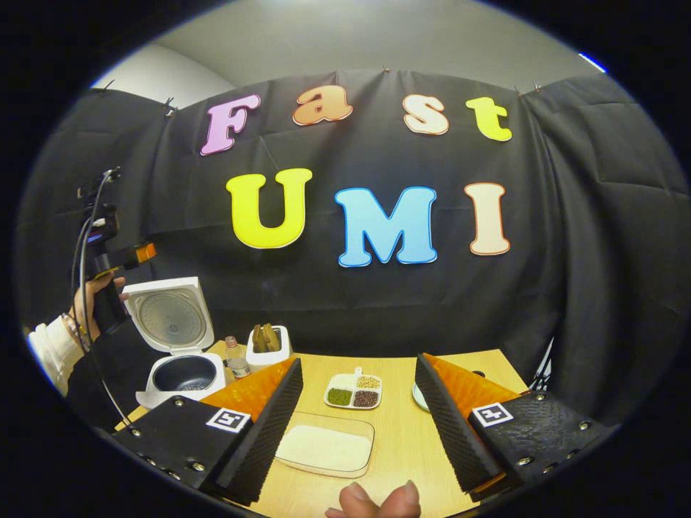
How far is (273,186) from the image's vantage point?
750 millimetres

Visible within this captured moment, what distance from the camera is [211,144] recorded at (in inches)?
28.46

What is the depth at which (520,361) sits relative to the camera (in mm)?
710

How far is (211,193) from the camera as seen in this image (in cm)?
74.6

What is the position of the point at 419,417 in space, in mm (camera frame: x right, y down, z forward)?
(180, 451, 430)

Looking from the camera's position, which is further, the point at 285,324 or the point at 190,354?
the point at 285,324

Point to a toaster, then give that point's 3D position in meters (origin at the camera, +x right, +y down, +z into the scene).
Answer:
[269,348], at (-0.208, 0.274, 0.563)

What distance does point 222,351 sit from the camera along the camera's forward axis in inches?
30.60

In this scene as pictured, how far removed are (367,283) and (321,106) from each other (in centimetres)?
77.9

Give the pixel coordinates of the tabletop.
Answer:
(396, 439)

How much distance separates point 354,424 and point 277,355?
0.282 meters

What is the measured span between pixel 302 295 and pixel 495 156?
38.22 inches

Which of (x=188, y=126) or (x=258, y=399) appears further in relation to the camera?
(x=188, y=126)

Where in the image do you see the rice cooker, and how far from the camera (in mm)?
[178,363], 448 mm

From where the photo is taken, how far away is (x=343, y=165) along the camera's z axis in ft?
2.411

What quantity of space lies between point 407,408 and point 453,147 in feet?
3.212

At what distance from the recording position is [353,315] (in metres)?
0.824

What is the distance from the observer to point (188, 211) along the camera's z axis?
749 mm

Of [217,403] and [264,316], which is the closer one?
[217,403]

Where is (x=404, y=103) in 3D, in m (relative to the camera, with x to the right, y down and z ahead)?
(0.217, -0.687, 0.684)
